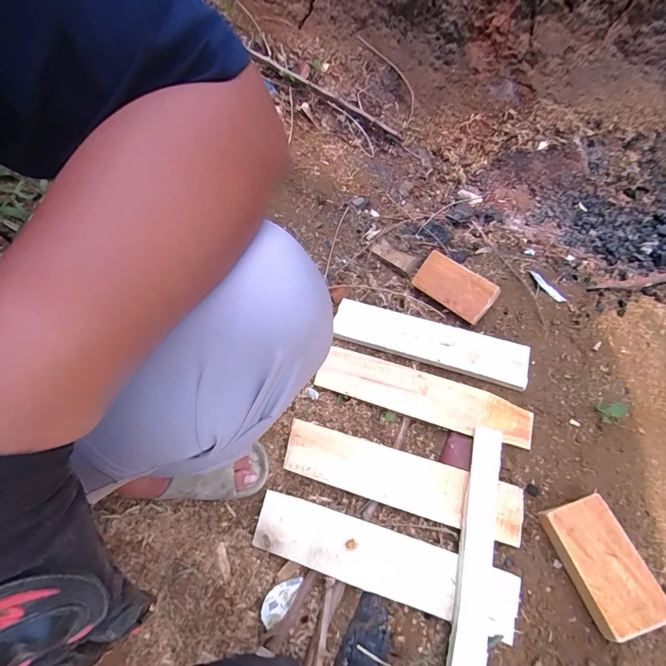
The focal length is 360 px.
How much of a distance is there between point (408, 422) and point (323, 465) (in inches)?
7.08

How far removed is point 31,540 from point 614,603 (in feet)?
2.185

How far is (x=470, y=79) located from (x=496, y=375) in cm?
95.0

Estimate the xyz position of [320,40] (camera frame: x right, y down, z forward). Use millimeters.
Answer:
(-37, -859, 1053)

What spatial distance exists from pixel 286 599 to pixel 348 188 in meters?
0.888

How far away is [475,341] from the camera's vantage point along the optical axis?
2.331 ft

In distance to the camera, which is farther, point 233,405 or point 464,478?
point 464,478

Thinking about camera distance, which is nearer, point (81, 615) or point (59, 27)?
point (81, 615)

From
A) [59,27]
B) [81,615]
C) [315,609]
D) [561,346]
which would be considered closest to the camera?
[81,615]

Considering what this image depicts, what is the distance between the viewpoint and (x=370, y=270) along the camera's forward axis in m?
0.867

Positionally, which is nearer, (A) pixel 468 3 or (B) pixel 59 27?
(B) pixel 59 27

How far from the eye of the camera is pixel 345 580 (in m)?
0.546

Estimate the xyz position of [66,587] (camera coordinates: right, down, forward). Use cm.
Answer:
(-10.6, 10.1, 14.2)

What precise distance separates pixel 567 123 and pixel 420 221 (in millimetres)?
568

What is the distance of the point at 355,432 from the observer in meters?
0.681

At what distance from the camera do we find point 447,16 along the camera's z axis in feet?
3.497

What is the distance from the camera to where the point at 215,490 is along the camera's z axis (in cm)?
56.0

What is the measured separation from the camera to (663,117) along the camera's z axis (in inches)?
41.56

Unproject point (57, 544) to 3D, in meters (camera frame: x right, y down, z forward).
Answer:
(-0.107, 0.082, 0.139)

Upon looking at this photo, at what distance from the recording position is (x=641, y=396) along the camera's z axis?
2.301 feet

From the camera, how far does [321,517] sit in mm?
588

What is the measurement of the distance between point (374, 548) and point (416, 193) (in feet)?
2.793

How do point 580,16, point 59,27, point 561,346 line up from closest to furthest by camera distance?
point 59,27 → point 561,346 → point 580,16
